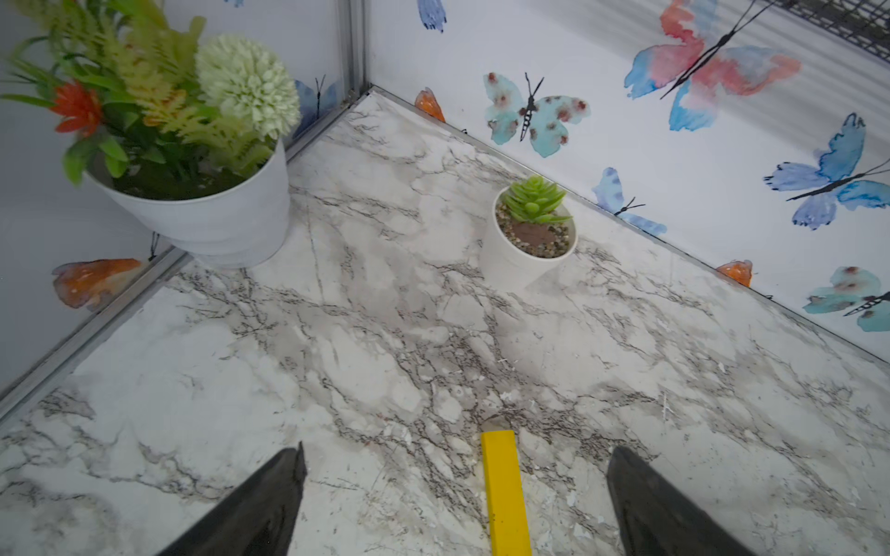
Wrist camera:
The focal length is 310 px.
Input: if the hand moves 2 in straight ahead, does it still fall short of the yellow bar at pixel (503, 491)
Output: yes
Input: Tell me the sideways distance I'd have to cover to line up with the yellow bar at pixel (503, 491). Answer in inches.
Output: 1.8 in right
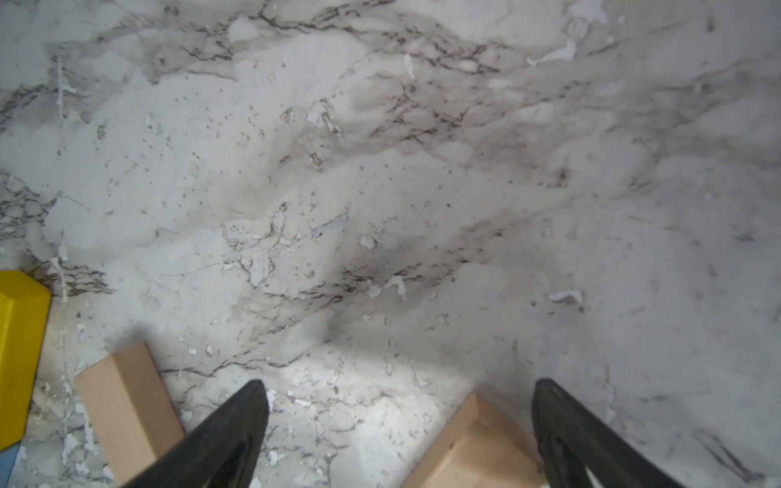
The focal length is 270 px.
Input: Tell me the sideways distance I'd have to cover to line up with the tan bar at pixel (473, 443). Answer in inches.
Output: 1.1 in right
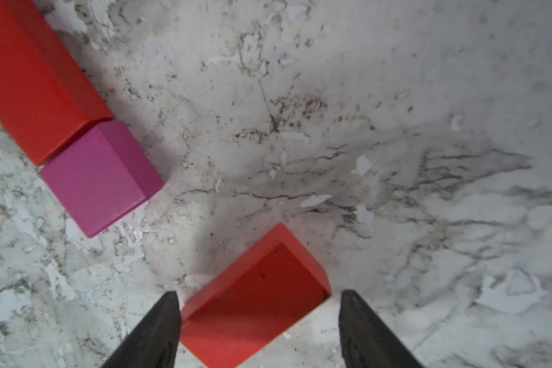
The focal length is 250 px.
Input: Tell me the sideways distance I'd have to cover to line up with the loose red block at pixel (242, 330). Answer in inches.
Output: 0.2 in left
